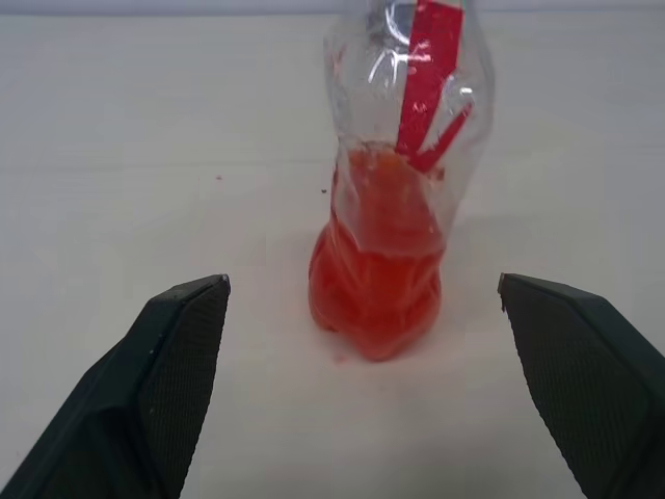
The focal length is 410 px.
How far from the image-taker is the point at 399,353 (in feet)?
0.593

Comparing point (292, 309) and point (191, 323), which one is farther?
point (292, 309)

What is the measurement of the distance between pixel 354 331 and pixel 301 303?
42 millimetres

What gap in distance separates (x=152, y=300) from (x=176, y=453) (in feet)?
0.091

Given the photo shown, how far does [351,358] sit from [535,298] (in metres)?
0.106

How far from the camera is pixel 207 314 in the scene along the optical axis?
8.7 centimetres

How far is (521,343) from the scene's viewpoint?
0.309ft

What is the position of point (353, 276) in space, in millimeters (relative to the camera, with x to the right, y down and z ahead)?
(7, 8, 147)

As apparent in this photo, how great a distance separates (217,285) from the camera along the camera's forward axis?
9.5cm

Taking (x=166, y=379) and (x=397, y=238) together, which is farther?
(x=397, y=238)

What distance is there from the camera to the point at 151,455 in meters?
0.062

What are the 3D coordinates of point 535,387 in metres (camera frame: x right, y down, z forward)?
(0.043, 0.029, 0.087)

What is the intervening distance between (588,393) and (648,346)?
0.040 feet

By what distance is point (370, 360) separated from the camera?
0.179 metres

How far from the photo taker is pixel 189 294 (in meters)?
0.081

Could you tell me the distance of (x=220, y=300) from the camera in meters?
0.097

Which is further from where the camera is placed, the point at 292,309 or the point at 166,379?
the point at 292,309
